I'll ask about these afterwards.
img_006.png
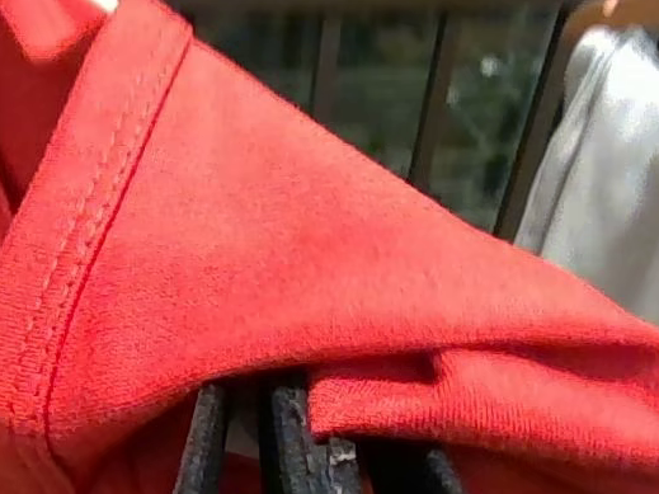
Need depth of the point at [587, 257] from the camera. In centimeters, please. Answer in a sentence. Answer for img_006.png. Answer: The image puts the point at [587, 257] at a depth of 56.0 cm.
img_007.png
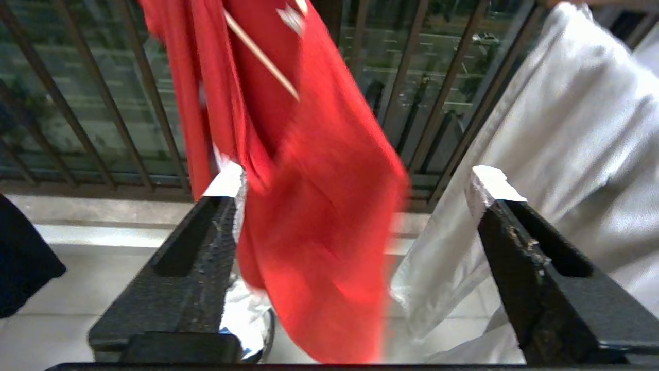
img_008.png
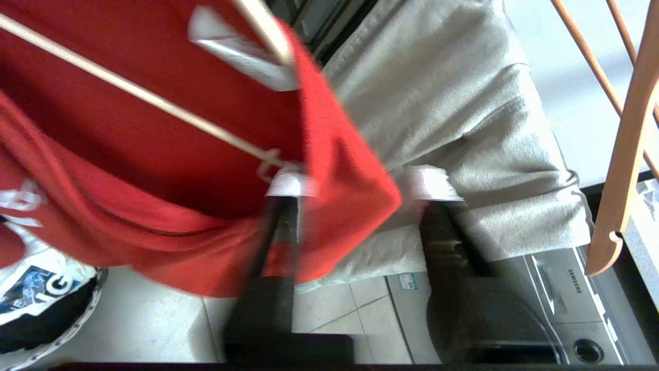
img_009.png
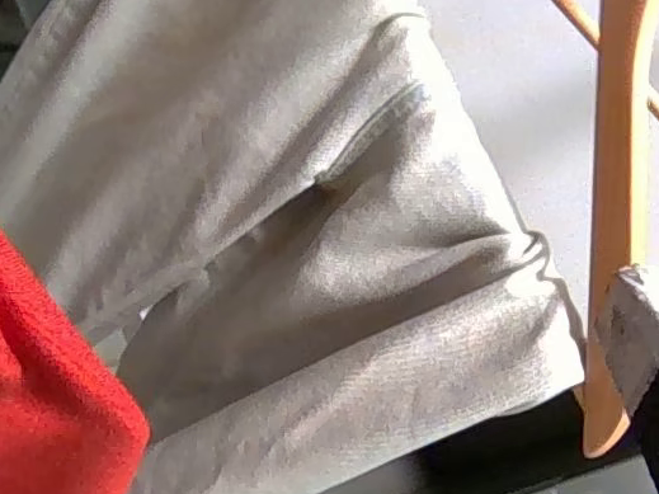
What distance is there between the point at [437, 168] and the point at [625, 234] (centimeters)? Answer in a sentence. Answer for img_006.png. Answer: The distance from the point at [437, 168] to the point at [625, 234] is 50.1 cm.
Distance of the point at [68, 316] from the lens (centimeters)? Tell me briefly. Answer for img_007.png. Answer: The depth at the point at [68, 316] is 121.0 cm.
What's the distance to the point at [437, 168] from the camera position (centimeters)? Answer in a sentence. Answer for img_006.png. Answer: The point at [437, 168] has a depth from the camera of 102.0 cm.
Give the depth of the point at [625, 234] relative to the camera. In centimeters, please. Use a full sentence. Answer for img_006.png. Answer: The distance between the camera and the point at [625, 234] comes out to 52.9 cm.
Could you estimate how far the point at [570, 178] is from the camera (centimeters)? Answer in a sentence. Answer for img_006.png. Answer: The point at [570, 178] has a depth from the camera of 57.0 cm.
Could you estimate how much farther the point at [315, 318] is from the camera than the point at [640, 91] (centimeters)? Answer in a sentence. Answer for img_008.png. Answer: Compared with the point at [640, 91], the point at [315, 318] is farther from the lens by 88.2 cm.
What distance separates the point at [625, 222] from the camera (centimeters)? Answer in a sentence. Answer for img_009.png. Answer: The z-distance from the camera to the point at [625, 222] is 32.6 cm.
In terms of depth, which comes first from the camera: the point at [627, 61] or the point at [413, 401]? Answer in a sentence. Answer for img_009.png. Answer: Checking the point at [627, 61] against the point at [413, 401], the one with less depth is the point at [627, 61].
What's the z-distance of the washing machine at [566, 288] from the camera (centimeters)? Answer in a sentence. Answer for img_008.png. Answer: The washing machine at [566, 288] has a depth from the camera of 86.7 cm.
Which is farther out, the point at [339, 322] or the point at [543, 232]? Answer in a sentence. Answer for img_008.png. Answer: Of the two, the point at [339, 322] and the point at [543, 232], the farther is the point at [339, 322].
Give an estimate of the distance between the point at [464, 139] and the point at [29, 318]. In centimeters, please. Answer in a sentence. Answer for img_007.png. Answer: The distance of the point at [464, 139] from the point at [29, 318] is about 164.7 cm.
